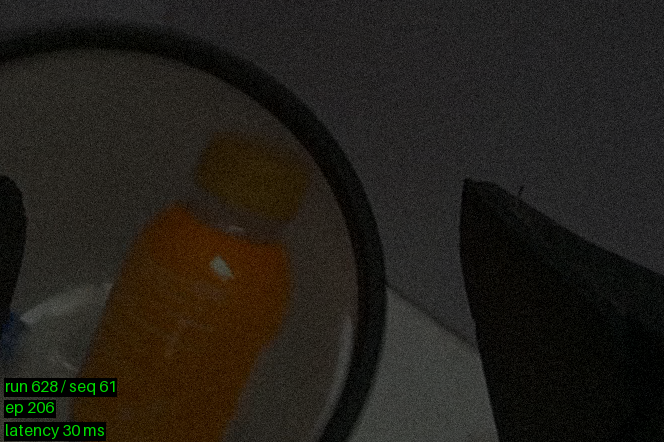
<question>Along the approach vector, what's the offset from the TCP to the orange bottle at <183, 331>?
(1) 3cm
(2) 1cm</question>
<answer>(1) 3cm</answer>
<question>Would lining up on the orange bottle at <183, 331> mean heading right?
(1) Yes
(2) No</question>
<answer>(2) No</answer>
